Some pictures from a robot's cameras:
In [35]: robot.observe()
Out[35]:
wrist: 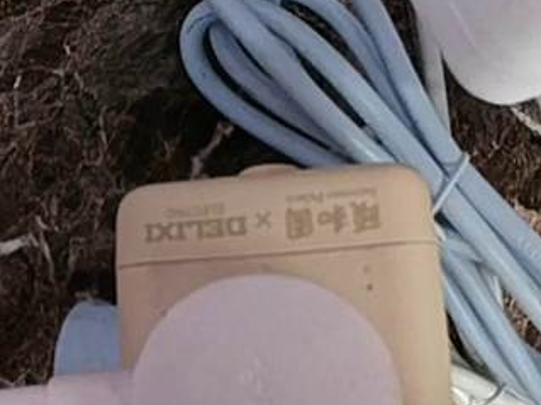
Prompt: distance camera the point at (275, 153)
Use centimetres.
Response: ~17.9 centimeters

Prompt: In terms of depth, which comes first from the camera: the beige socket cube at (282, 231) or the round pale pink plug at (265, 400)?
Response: the round pale pink plug

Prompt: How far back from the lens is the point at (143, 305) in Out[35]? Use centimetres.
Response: ~9.4 centimeters

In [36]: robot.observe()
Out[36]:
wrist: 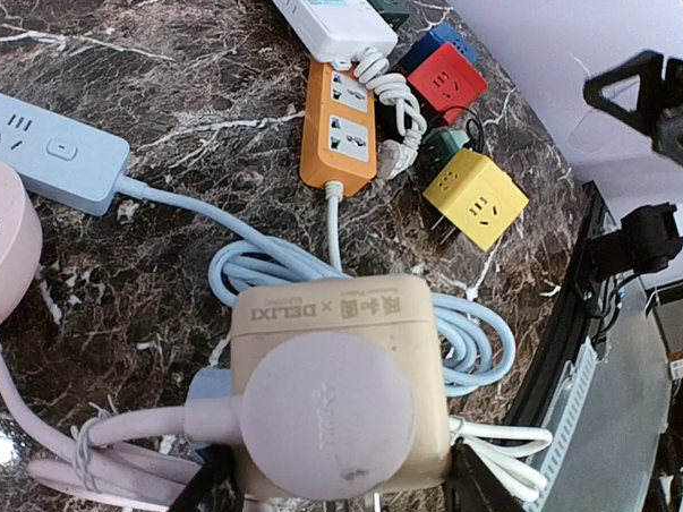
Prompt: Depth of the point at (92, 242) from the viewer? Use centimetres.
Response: ~19.5 centimeters

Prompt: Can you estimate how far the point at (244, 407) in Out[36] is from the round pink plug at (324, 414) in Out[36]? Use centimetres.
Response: ~1.7 centimeters

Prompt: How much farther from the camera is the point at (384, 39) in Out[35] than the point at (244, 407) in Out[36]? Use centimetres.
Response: 8.2 centimeters

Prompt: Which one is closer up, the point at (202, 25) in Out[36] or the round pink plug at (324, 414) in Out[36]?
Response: the round pink plug at (324, 414) in Out[36]

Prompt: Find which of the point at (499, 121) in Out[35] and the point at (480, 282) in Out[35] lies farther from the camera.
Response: the point at (499, 121) in Out[35]

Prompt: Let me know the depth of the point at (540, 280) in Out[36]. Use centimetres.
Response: ~42.0 centimeters

